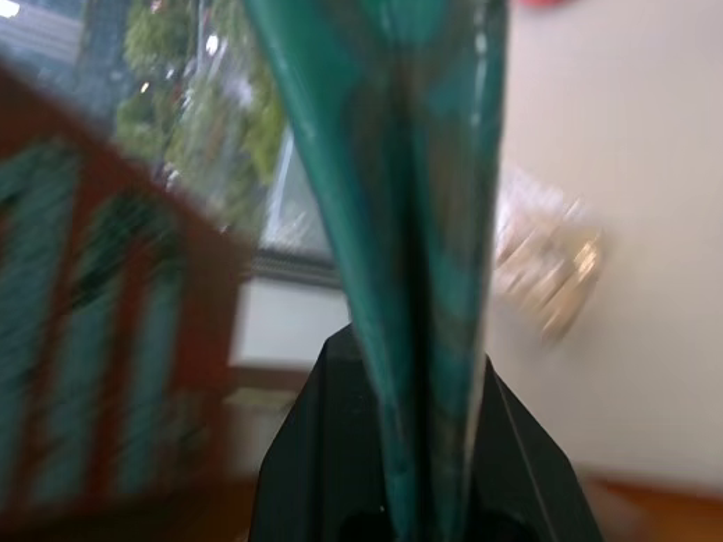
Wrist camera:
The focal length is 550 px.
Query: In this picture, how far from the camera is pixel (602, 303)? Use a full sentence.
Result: The depth of pixel (602, 303) is 38.7 cm.
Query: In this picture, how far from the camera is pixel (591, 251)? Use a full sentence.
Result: The depth of pixel (591, 251) is 39.6 cm.
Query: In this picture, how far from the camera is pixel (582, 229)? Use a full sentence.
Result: The depth of pixel (582, 229) is 40.3 cm.
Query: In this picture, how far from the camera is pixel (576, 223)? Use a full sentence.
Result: The depth of pixel (576, 223) is 40.9 cm.
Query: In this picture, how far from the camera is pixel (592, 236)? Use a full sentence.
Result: The depth of pixel (592, 236) is 39.7 cm.
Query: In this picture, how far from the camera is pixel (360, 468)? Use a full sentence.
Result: The depth of pixel (360, 468) is 6.0 cm.
